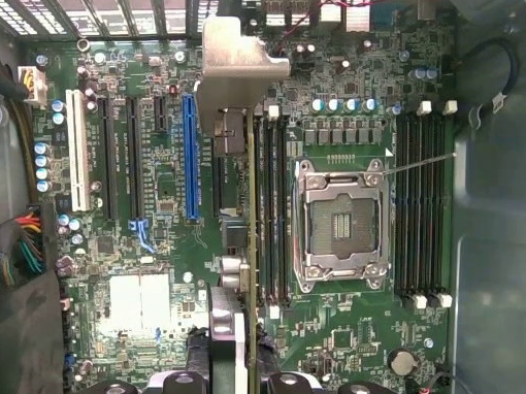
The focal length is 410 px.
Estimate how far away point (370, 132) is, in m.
0.306
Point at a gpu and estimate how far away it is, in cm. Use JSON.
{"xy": [229, 349], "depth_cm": 12.8}
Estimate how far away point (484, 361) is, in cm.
29.3
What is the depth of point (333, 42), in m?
0.302
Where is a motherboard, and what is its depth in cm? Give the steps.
Location: (149, 302)
Edge pixels: (58, 210), (450, 202)
Span in the image = sqrt((450 - 58)**2 + (210 - 202)**2) = 392 px
Physical span ~ 30.3 cm
Distance from the camera = focal length * physical span / span in the image = 410 * 30.3 / 392 = 31.7 cm
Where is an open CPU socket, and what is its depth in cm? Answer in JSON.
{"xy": [340, 224], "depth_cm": 31.4}
